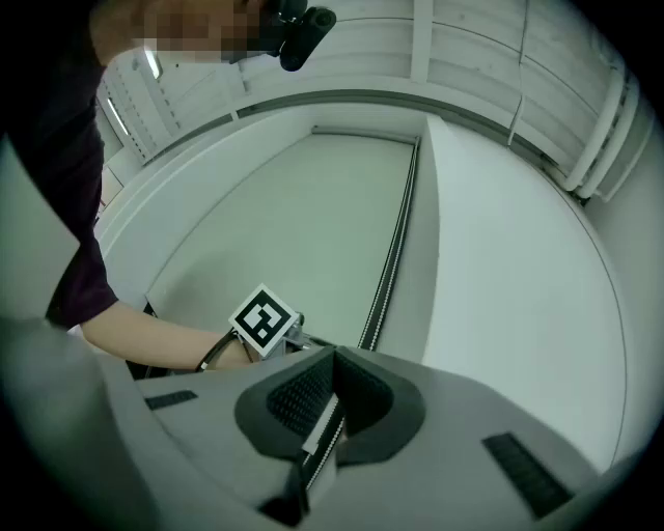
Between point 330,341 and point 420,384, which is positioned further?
point 330,341

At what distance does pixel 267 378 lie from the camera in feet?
0.202

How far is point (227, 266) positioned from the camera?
426 millimetres

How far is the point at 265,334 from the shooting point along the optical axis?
17.3 cm

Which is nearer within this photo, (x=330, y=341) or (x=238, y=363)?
(x=238, y=363)

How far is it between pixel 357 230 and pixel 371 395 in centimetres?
44.4

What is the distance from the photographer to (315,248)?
448 millimetres

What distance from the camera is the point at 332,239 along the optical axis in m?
0.461

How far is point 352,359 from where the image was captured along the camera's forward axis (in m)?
0.086

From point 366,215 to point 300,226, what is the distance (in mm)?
219

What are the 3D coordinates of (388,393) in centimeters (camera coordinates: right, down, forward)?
(2.4, 5.5, 5.5)

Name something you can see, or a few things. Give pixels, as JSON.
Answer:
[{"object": "chain", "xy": [389, 271]}]

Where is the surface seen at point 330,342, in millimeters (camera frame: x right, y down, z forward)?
(-7, 175, 336)

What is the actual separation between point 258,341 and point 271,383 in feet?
0.440

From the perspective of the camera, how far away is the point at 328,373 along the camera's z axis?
9.5 cm

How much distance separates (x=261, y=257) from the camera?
43.7 cm

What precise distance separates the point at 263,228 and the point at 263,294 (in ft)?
1.190
